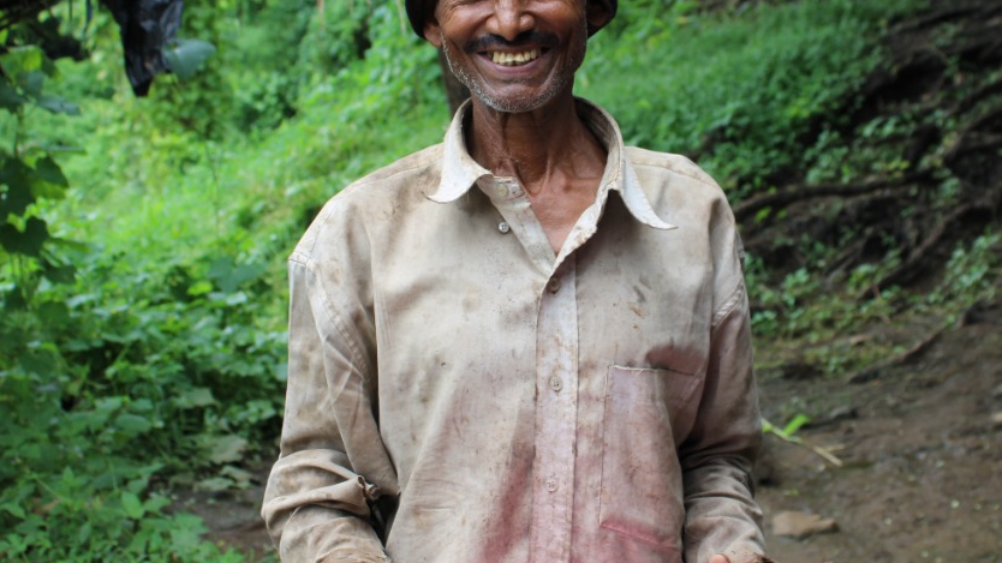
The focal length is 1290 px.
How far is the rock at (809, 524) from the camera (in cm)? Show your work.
Opposite edges: (771, 524), (838, 524)
Physical size ≈ 27.6 cm
Size in the image = 838 − 771 = 67 px
Depth = focal length × physical size ÷ size in the image = 1290 × 27.6 ÷ 67 = 531.4 cm
